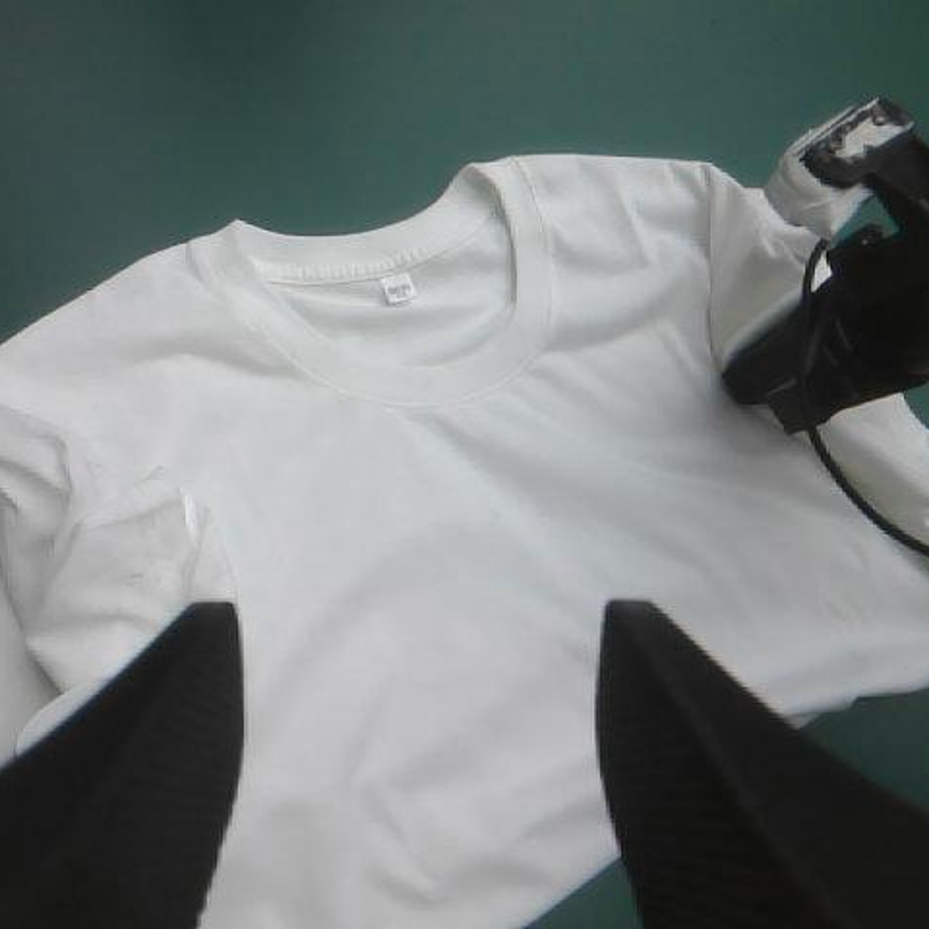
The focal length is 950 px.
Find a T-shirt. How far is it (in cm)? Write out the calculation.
Position in the image: (424, 436)
Edge pixels: (267, 231), (607, 863)
Size in the image = √((607 − 267)² + (863 − 231)²) = 718 px
Real size ≈ 33.5 cm
Distance = focal length × real size ÷ size in the image = 950 × 33.5 ÷ 718 = 44.3 cm
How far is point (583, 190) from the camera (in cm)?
54.0
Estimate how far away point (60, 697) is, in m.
0.36
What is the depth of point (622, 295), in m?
0.52
